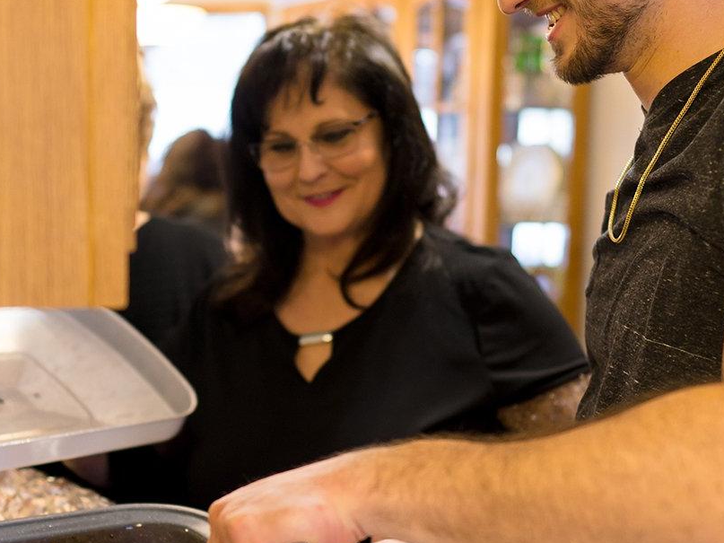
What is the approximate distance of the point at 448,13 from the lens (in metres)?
4.53

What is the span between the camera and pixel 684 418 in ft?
2.42

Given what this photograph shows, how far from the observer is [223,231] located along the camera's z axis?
3.52 m

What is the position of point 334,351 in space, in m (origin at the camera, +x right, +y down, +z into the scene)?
(-0.04, 0.12, 1.84)

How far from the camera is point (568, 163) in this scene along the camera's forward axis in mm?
4316

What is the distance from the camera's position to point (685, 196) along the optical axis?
1.06m

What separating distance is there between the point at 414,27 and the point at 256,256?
9.00ft

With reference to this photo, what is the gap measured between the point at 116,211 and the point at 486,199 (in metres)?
3.70

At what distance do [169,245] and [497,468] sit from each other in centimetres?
169

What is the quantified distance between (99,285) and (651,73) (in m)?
0.66

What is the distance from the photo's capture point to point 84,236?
727 mm

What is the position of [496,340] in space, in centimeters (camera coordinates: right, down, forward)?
(19, 10, 179)

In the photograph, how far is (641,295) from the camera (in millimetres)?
1106

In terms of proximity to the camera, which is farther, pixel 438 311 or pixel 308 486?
pixel 438 311

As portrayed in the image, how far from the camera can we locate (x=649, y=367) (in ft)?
3.53

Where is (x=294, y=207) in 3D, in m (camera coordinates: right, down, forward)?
(-0.11, -0.10, 1.94)

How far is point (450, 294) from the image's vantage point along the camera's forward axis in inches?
72.3

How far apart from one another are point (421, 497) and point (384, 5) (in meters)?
4.10

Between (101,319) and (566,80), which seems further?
(101,319)

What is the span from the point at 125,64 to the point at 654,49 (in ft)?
2.00

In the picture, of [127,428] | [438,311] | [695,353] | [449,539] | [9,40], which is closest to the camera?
[9,40]

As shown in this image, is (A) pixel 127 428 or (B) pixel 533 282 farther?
(B) pixel 533 282

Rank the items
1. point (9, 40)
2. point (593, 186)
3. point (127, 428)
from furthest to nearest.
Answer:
point (593, 186) → point (127, 428) → point (9, 40)
